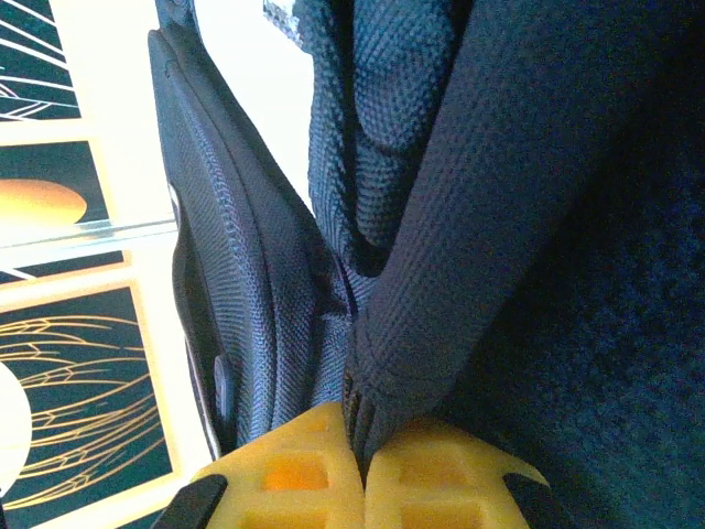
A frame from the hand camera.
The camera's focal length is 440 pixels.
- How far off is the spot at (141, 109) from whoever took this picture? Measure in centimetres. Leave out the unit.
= 50.0
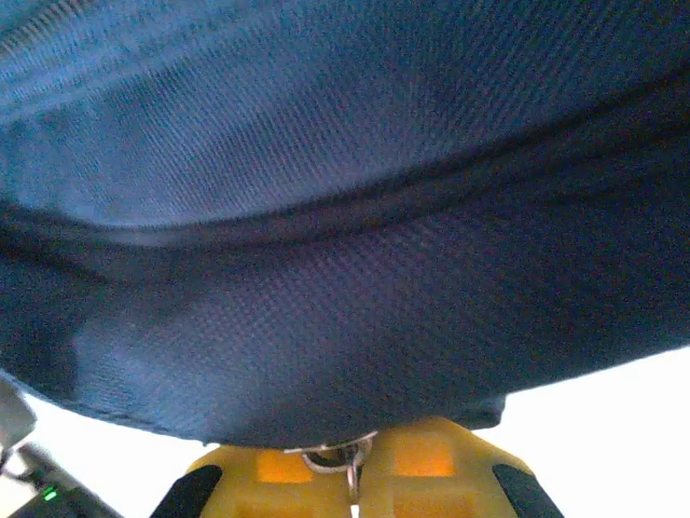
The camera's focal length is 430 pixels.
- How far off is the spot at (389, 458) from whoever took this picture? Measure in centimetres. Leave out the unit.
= 6.8
